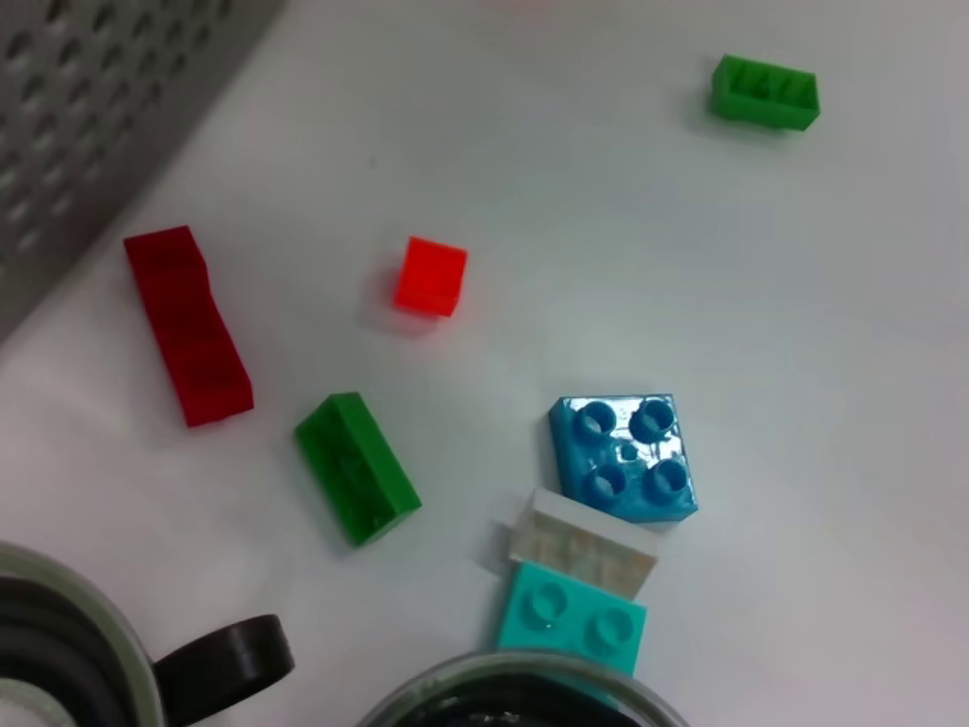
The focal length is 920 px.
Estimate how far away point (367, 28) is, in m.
0.278
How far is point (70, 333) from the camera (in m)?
0.220
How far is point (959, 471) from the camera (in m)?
0.260
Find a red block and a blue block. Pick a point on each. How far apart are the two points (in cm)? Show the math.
Red block: at (203, 362), depth ≈ 21.3 cm
Blue block: at (621, 453), depth ≈ 23.0 cm
Offset across the image ≈ 10.2 cm
Depth offset = 23.0 - 21.3 = 1.7 cm
Straight-line distance = sqrt(offset across the image^2 + depth offset^2) = sqrt(10.2^2 + 1.7^2) = 10.3 cm
